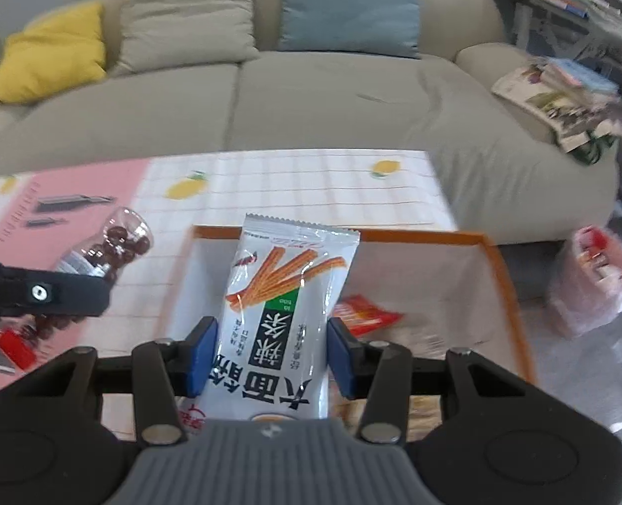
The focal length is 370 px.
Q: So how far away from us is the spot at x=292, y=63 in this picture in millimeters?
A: 937
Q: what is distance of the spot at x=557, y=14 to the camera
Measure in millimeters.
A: 823
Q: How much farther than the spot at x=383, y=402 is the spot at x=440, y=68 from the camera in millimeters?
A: 884
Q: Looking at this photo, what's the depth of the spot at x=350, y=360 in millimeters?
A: 102
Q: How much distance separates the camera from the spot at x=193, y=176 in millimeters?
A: 596
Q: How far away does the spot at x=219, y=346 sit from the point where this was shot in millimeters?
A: 133
